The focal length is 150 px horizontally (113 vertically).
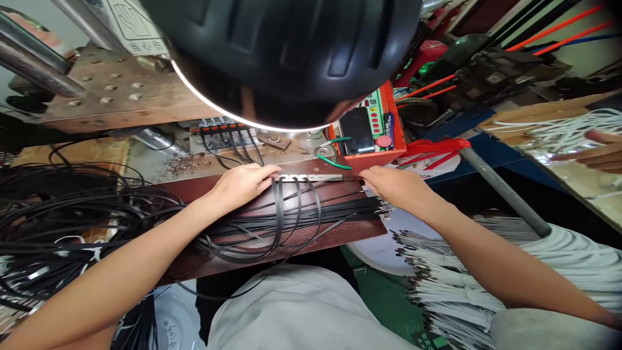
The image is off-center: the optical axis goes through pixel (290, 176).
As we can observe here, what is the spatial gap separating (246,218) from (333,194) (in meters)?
0.18

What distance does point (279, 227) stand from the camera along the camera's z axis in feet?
0.66

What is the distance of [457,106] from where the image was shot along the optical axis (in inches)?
20.91

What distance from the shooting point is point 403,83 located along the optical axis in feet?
4.60

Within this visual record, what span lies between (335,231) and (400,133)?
38.0 centimetres

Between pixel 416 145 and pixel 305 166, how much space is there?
36.0 cm

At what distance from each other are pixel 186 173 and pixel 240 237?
21.1 cm

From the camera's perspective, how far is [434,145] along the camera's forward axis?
15.87 inches

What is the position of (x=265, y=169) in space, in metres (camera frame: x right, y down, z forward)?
(-0.039, -0.014, 0.235)

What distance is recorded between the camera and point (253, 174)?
0.22m

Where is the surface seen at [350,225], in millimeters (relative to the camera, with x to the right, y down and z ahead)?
(113, 121, 286)

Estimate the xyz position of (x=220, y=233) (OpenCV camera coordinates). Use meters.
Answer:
(-0.121, 0.131, 0.264)

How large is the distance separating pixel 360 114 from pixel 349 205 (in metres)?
0.32

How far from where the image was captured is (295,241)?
27.3 centimetres

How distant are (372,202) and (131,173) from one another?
49.8 centimetres

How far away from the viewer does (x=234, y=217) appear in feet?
0.94

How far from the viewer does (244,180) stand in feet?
0.72

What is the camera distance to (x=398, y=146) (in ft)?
1.41
